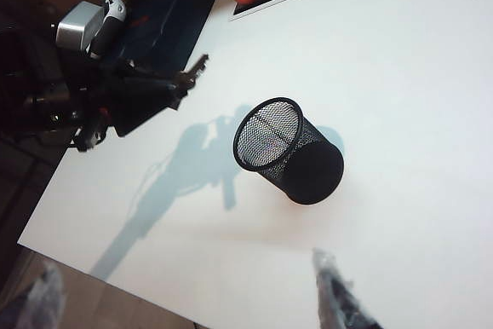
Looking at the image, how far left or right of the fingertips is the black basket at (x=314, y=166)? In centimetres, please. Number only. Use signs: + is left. -10.0
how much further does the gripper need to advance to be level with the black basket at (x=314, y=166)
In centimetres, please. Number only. 27.2
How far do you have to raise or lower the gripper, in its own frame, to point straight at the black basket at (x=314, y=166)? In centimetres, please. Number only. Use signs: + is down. 17.7
